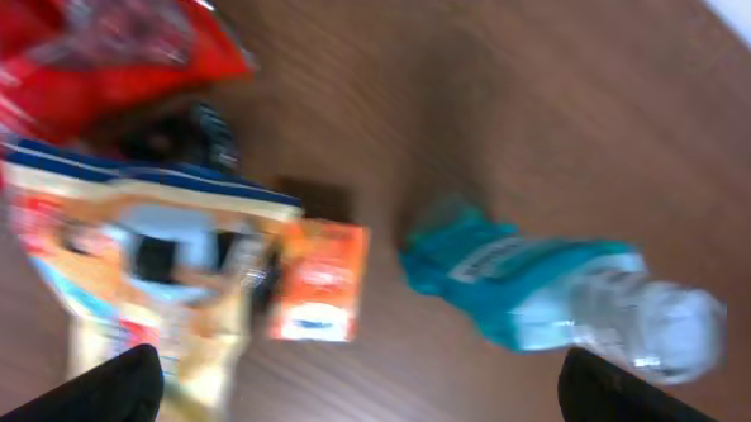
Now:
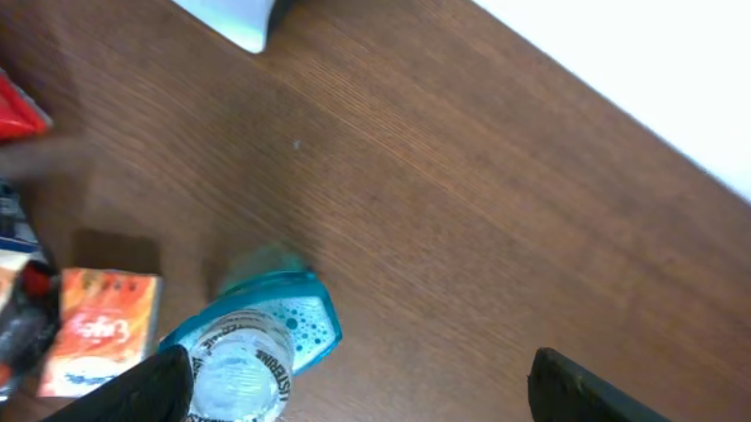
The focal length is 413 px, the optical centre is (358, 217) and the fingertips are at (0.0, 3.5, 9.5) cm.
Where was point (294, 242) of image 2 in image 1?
[471, 194]
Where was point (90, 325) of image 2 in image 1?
[313, 273]
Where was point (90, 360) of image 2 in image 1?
[315, 306]
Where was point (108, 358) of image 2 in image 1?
[331, 304]
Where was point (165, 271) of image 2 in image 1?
[357, 220]
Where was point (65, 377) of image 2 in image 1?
[292, 321]
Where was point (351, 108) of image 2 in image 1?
[526, 56]
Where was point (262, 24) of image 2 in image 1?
out of view
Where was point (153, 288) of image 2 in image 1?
[363, 238]
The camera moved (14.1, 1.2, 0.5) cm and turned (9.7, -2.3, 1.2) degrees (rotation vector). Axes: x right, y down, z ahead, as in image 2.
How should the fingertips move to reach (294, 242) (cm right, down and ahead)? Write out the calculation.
In image 1: (471, 194)
Lens distortion: small
With the camera's turn undone = (471, 194) rotated by (-9.7, 2.3, -1.2) degrees = (490, 262)
Parallax in x = 490 - 294 = 196 px
Pixels from centre = 490 - 358 = 132 px
Depth = (focal length · move right - pixels from centre · move ahead) / parallax = (413 · 14.1 - 132 · 0.5) / 196 = (5823.3 - 66) / 196 = 5757.3 / 196 = 29.4 cm
Right of the camera = (x - centre x) · depth / focal length = (294 - 358) · 29.4 / 413 = -4.6 cm
Down from the camera = (y - centre y) · depth / focal length = (242 - 217) · 29.4 / 413 = 1.8 cm
From the fingertips = (right, down, depth) - fingertips = (-4.6, 1.8, 29.4) - (0.0, 3.5, 9.5) = (-4.6, -1.7, 19.9) cm
Between the fingers? no
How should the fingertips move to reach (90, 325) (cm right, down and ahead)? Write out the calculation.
In image 1: (313, 273)
Lens distortion: small
With the camera's turn undone = (313, 273) rotated by (-9.7, 2.3, -1.2) degrees = (330, 347)
Parallax in x = 330 - 90 = 240 px
Pixels from centre = 330 - 358 = -28 px
Depth = (focal length · move right - pixels from centre · move ahead) / parallax = (413 · 14.1 - (-28) · 0.5) / 240 = (5823.3 - (-14)) / 240 = 5837.3 / 240 = 24.3 cm
Right of the camera ≈ -16.0 cm
Down from the camera ≈ 6.4 cm
From the fingertips = (right, down, depth) - fingertips = (-16.0, 6.4, 24.3) - (0.0, 3.5, 9.5) = (-16.0, 2.9, 14.8) cm
Between the fingers? no
